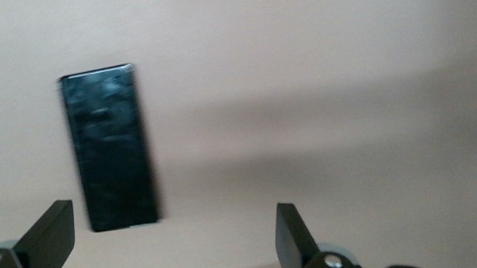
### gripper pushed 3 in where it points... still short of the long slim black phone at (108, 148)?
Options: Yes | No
Yes

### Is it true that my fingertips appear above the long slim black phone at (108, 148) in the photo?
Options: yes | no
no

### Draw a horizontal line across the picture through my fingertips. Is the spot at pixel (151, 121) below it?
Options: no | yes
no

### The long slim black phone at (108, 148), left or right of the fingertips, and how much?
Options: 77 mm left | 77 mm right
77 mm left

